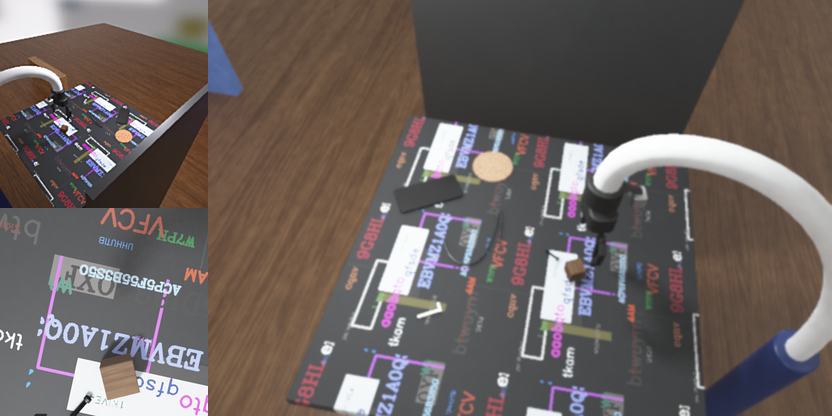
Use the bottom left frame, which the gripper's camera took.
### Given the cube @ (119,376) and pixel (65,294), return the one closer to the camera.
Going with the cube @ (119,376).

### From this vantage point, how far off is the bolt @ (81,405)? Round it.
25 centimetres, roughly.

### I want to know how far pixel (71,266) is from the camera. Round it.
That's 26 centimetres.

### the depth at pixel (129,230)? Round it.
Maybe 25 centimetres.

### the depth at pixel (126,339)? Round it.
26 centimetres from the camera.

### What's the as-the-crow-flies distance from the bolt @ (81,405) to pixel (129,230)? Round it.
Roughly 21 centimetres in a straight line.

